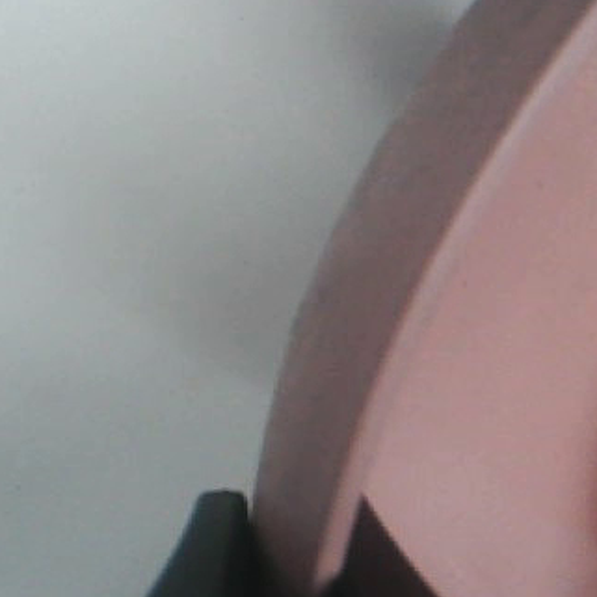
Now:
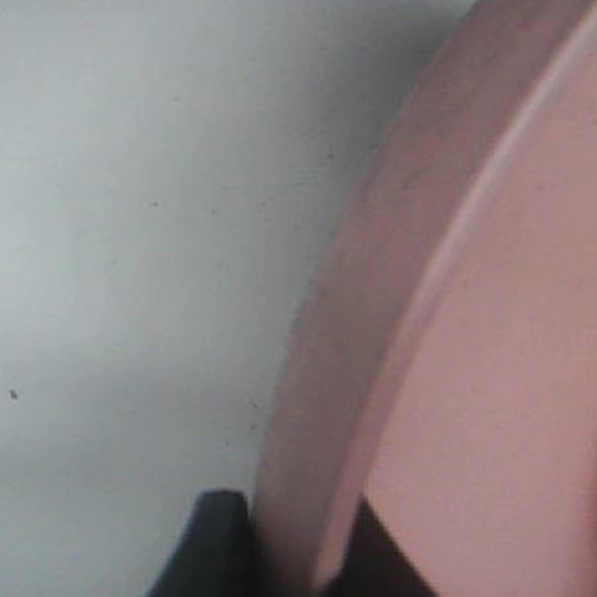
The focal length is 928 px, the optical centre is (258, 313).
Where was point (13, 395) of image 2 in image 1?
hidden
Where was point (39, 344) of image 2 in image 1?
hidden
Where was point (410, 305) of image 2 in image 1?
moved
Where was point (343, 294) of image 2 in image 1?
moved
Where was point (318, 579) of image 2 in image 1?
on the gripper
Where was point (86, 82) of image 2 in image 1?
hidden
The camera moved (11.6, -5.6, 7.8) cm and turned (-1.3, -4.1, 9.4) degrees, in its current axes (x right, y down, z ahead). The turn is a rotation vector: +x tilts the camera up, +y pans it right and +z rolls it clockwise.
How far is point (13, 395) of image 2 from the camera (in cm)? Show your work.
Match in image 1: hidden, so can't triangulate
Estimated depth ≈ 20.1 cm
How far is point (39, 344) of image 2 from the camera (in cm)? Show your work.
Match in image 1: hidden, so can't triangulate
Estimated depth ≈ 20.0 cm
